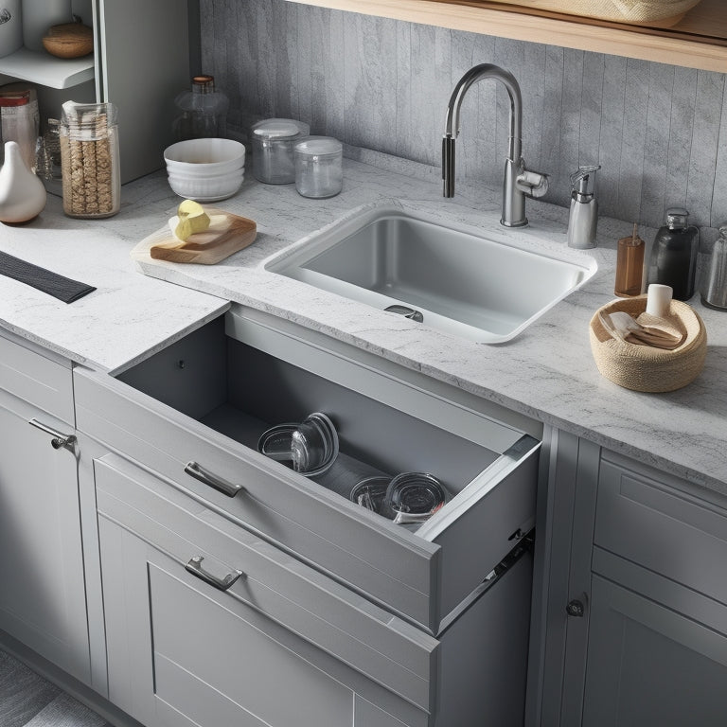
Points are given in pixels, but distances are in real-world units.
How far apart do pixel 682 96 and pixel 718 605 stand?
35.2 inches

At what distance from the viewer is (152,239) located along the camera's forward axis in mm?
2043

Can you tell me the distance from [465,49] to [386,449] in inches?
32.4

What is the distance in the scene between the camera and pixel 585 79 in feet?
6.50

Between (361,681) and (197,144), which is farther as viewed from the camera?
(197,144)

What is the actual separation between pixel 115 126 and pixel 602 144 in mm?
955

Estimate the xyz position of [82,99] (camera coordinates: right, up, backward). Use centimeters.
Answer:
(-61, 58, -235)

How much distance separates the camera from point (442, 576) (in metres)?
1.42

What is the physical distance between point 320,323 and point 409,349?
6.5 inches

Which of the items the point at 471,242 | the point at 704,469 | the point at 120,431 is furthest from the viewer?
the point at 471,242

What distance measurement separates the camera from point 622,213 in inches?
80.6

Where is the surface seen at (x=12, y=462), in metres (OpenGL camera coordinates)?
(-0.65, -0.18, -1.99)

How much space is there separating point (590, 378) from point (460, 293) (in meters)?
0.59

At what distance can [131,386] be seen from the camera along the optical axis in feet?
5.62

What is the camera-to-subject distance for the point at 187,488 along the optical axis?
167 centimetres

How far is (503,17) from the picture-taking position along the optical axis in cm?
164

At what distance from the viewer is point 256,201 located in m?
2.23

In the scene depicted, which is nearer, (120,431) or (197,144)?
(120,431)

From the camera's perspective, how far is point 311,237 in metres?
2.06

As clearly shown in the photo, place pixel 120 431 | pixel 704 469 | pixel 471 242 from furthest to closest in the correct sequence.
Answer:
pixel 471 242 > pixel 120 431 > pixel 704 469

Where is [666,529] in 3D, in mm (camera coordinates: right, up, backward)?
(423, -231, -1497)

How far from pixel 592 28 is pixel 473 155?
0.65m

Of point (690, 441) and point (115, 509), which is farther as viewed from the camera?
point (115, 509)
